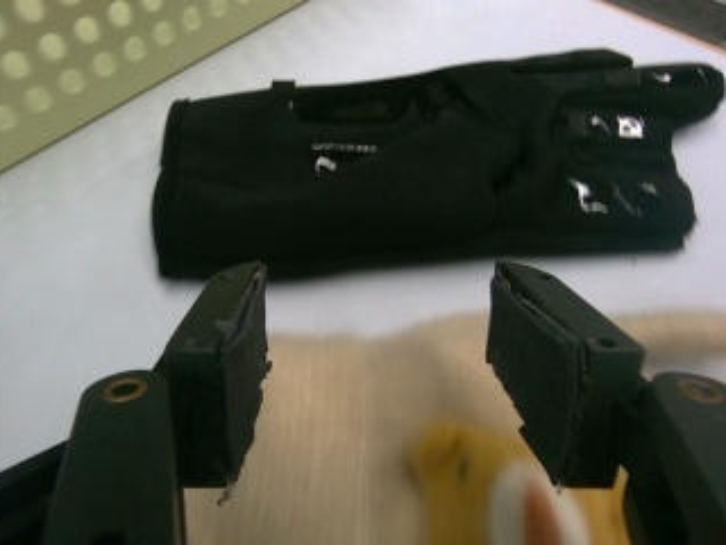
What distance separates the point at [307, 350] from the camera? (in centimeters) It's 13.4 cm away.
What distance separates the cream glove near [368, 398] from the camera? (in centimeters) It's 12.5 cm away.
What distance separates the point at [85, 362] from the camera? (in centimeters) It's 15.2 cm away.
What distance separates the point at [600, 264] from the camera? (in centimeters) It's 17.3 cm away.
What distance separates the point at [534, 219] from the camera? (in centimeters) It's 17.0 cm away.
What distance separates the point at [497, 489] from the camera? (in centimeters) It's 10.5 cm away.
